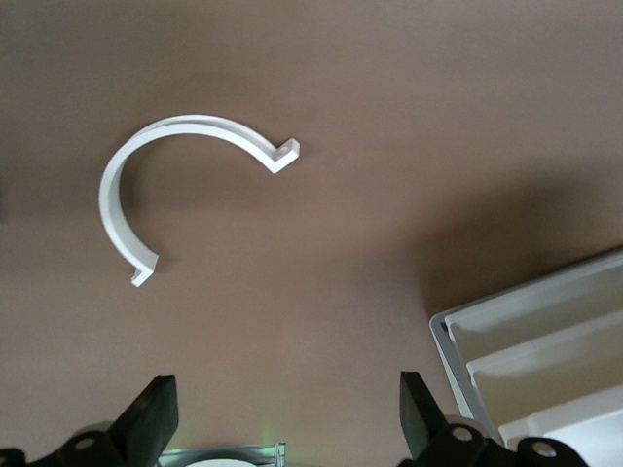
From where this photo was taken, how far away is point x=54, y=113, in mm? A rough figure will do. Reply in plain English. Roughly 278 mm.
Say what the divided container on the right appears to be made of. Plastic, by the look of it
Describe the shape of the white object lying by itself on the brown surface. An open arc with bent ends
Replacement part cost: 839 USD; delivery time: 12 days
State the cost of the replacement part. 839 USD
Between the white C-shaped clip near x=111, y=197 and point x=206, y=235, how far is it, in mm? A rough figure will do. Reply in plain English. Somewhere around 87 mm.
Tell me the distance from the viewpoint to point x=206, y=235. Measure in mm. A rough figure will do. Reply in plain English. Around 352 mm.
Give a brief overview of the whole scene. A thin white curved piece lies on a plain brown surface, with part of a pale container with dividers at the right edge. Two black gripper fingers reach in from the bottom, and between them is part of a greenish object with a white area.
